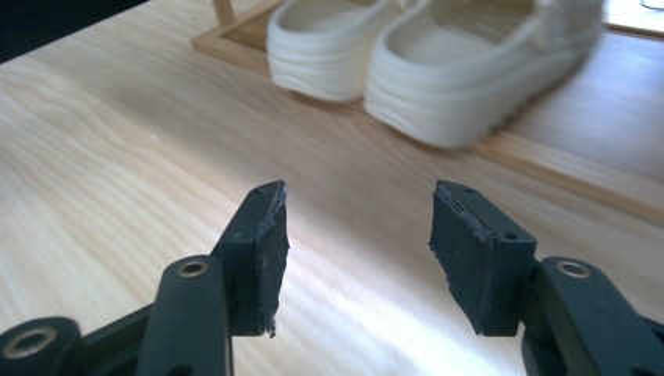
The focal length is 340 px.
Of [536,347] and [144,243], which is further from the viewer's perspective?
[144,243]

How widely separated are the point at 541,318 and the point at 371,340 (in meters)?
0.100

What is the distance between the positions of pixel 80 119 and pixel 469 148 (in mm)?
312

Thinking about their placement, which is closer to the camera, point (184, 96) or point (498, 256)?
point (498, 256)

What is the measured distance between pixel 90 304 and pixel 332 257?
5.13 inches

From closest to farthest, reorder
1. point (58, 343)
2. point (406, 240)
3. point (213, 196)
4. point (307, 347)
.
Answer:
point (58, 343)
point (307, 347)
point (406, 240)
point (213, 196)

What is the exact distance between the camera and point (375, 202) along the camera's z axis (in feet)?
0.667

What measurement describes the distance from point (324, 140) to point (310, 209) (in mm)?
61

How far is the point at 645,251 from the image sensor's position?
16.9 cm

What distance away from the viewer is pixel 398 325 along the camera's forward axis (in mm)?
157

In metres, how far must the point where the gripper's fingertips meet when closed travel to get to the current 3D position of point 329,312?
0.073

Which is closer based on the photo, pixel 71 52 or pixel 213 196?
pixel 213 196

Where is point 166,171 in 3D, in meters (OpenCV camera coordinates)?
(-0.114, -0.012, 0.237)

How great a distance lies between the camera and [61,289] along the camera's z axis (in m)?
0.185

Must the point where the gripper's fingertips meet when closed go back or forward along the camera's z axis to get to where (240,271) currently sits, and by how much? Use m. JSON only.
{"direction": "back", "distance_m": 0.039}

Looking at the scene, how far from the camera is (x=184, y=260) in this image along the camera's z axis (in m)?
0.071

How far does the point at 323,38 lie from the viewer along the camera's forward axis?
210 mm

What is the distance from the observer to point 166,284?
0.063 metres

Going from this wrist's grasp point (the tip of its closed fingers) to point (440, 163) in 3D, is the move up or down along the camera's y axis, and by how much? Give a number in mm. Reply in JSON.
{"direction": "up", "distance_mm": 24}

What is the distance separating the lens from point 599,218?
182 mm

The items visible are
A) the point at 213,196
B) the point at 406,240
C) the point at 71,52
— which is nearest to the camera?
the point at 406,240

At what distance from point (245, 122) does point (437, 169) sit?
148 mm

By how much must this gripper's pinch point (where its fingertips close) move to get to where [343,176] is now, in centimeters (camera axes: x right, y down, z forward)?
(-0.1, -1.6, 10.7)

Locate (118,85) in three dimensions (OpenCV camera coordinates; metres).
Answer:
(-0.201, -0.098, 0.319)

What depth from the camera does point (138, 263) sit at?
0.190 meters

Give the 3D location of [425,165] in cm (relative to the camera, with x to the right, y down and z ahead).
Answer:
(6.1, -1.5, 21.9)

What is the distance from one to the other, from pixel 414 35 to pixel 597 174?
138 millimetres
